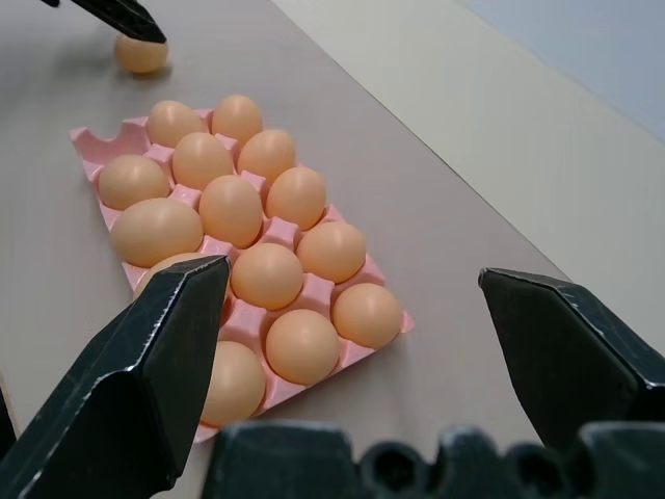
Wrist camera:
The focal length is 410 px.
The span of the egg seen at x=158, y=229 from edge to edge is 48 mm.
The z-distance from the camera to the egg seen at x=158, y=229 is 219 mm.
